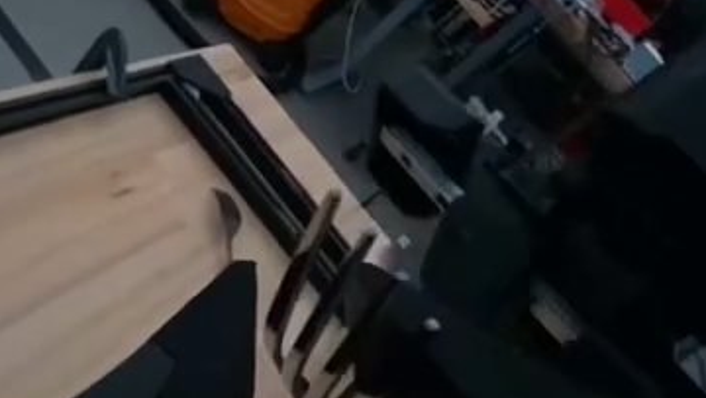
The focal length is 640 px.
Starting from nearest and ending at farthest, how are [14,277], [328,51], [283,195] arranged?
[14,277] < [283,195] < [328,51]

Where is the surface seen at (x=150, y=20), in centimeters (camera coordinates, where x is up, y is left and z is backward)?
(66.8, 75.8, -227.3)

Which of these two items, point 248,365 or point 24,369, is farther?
point 24,369

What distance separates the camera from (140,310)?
1.525 feet

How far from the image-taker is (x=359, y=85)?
3.278 m

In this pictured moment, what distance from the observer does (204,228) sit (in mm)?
569

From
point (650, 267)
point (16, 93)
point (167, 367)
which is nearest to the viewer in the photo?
point (167, 367)

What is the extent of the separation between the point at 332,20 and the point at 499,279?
3.167 m

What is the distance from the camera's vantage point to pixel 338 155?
8.925ft

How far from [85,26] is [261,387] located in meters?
1.821

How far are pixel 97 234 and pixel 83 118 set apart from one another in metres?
0.121

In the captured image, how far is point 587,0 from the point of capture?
253.1cm

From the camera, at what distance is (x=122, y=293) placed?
462 millimetres

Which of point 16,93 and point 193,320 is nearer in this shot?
point 193,320

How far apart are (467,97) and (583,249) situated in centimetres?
270.4

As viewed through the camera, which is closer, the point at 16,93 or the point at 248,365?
the point at 248,365

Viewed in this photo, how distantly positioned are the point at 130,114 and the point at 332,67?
2.553 m

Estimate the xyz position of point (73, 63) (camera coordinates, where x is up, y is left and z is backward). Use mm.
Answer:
(416, 857, -1835)

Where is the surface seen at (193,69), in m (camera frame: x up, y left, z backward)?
(0.140, 0.173, -0.667)

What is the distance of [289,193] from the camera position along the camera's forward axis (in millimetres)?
676

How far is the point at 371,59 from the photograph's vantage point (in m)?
3.457

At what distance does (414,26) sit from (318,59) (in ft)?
4.662

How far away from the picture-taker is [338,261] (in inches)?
26.40
